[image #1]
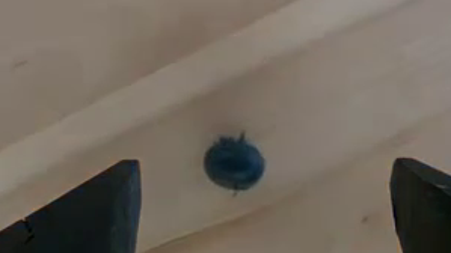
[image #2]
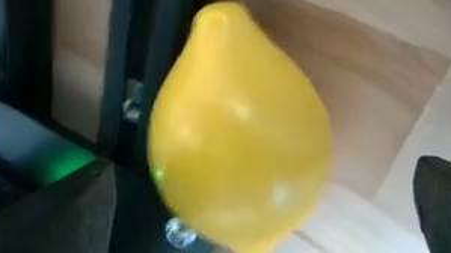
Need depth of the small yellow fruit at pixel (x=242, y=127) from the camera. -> 10.8 cm.
